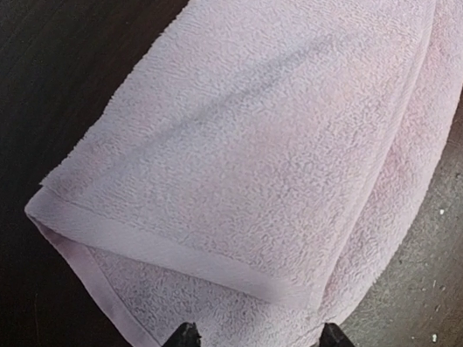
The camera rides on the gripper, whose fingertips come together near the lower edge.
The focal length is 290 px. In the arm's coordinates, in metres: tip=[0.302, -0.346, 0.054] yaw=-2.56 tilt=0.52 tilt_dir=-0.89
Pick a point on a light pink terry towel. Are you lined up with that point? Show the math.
Light pink terry towel: at (242, 191)
Spot straight below the gripper: (262, 303)
Error right in the picture ≈ -0.010 m
Error up in the picture ≈ 0.054 m
Picture right, in the arm's axes = (cos(yaw), sin(yaw)) = (cos(-2.56), sin(-2.56)) = (-0.836, -0.549)
Picture up, in the arm's axes = (-sin(yaw), cos(yaw)) = (0.549, -0.836)
Move = error right × picture right + error up × picture up = -0.010 × (-0.836, -0.549) + 0.054 × (0.549, -0.836) = (0.038, -0.040) m
Goal = tip + move = (0.302, -0.346) + (0.038, -0.040) = (0.340, -0.386) m
Distance to move = √(0.038² + (-0.040)²) = 0.055 m
Lined up (within 0.02 m)? 0.055 ≥ 0.02, so no
